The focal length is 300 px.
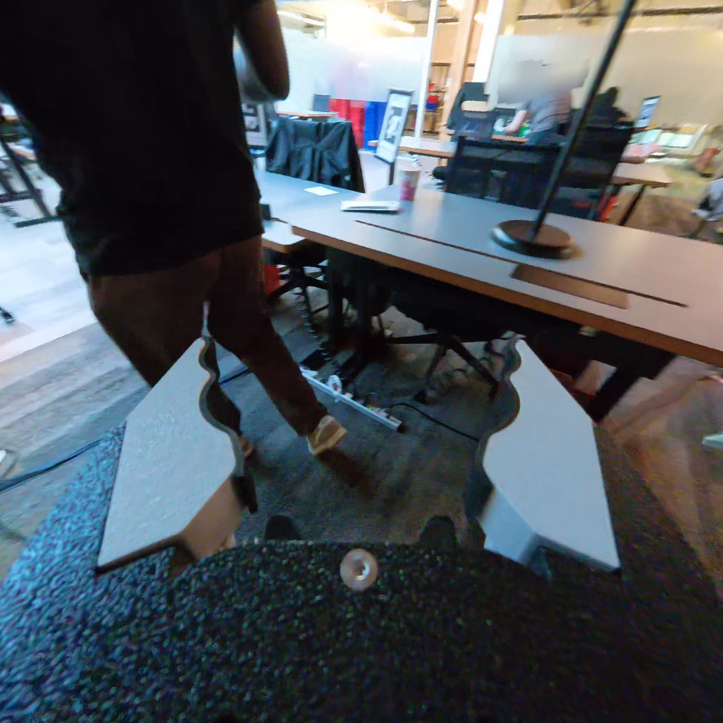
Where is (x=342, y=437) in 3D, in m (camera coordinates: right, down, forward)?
(-0.074, 0.301, 1.202)

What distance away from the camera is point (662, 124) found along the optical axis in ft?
15.102

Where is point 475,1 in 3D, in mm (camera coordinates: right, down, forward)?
(1480, -4664, 3928)

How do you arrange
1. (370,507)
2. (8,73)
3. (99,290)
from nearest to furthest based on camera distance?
1. (8,73)
2. (99,290)
3. (370,507)

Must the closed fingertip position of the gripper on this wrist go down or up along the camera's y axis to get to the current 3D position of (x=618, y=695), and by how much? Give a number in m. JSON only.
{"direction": "down", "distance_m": 0.057}

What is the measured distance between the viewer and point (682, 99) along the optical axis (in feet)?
14.237

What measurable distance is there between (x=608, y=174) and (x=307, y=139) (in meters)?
1.902

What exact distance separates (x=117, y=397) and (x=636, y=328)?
1.911 m

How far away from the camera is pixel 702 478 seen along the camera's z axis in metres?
1.250

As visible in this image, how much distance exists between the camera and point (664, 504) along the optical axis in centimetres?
116.3

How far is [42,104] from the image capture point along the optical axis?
1.345 ft

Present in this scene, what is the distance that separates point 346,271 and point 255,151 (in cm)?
154.9

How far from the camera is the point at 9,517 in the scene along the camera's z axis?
3.379 feet

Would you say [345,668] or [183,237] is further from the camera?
[183,237]

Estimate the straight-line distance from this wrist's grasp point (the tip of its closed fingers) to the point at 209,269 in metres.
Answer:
0.627

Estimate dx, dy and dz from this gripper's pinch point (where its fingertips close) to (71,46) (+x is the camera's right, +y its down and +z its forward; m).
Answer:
(-0.370, -0.387, 0.234)

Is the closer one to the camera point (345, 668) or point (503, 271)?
point (345, 668)

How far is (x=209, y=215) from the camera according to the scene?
59.2cm

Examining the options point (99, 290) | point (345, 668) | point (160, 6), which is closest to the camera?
point (345, 668)

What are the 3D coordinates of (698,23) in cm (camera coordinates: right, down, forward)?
(454.3, -455.8, 408.7)

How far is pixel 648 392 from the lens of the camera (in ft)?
5.262

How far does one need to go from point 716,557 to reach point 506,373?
1.624 m

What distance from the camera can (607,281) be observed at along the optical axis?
0.764 metres

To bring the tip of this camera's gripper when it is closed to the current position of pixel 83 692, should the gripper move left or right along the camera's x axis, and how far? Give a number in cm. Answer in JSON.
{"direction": "left", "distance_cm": 3.6}

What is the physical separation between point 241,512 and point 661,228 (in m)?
5.494

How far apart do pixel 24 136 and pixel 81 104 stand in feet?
13.734

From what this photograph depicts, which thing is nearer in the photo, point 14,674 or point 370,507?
point 14,674
